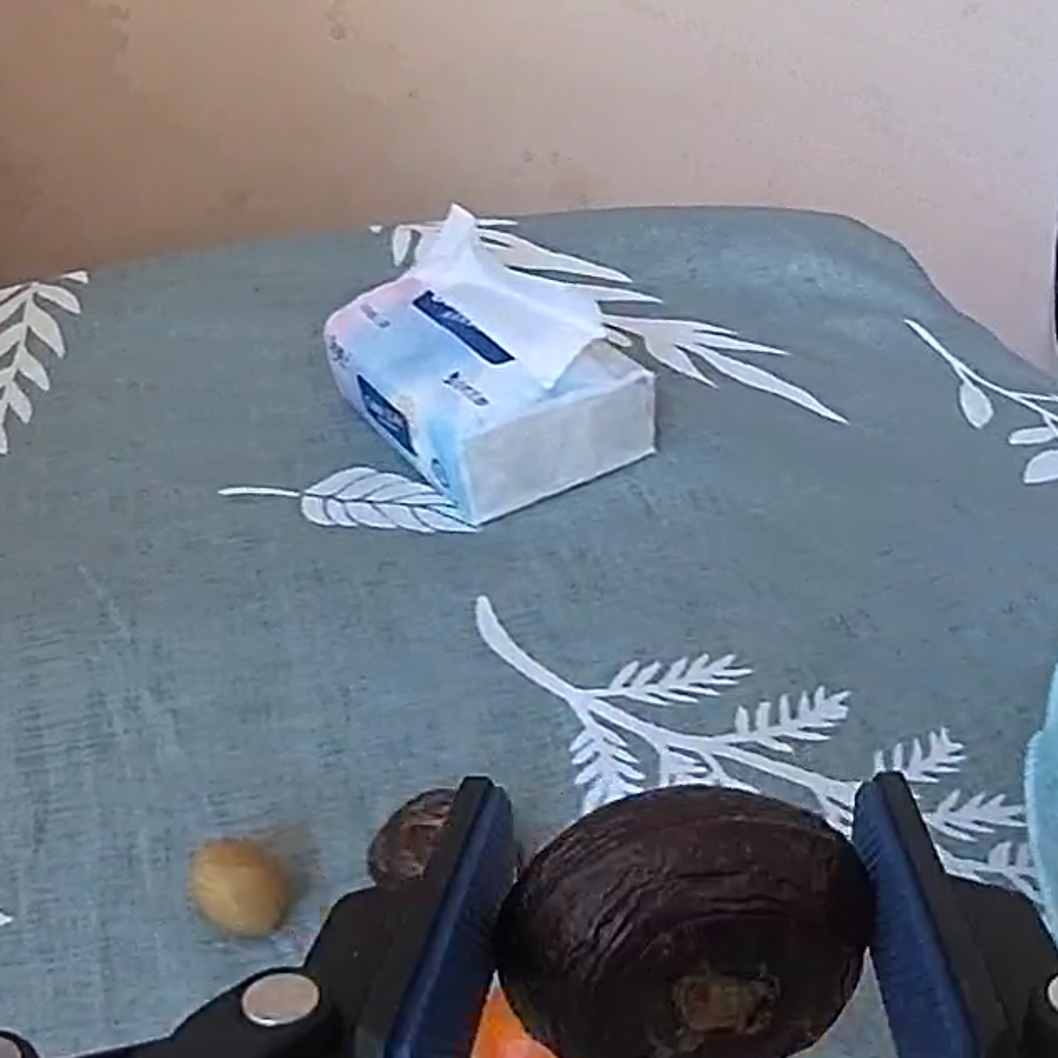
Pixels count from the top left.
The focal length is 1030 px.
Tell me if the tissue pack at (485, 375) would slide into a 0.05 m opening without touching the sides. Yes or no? No
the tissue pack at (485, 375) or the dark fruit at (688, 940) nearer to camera The dark fruit
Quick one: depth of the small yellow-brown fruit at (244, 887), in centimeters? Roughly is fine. 24 cm
